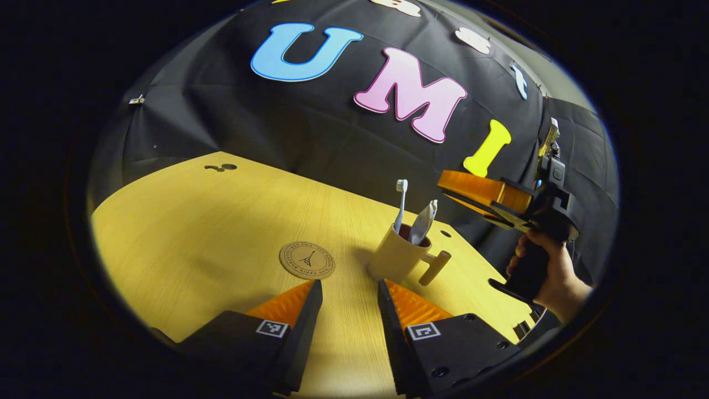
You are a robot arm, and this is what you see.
Along the viewing direction, how far away is the point at (257, 277) in inches? Digits only.

7.5

Please report the distance between the lens and the point at (341, 96). (Unit: inches) Digits only.

17.3

How far into the scene is the point at (218, 246), counting from the camera in inches? Digits only.

7.8

For this image, determine the depth of the point at (375, 165). (Unit: inches) Digits only.

23.4

The point at (421, 159) and the point at (282, 272): which is further from the camera?

point at (421, 159)

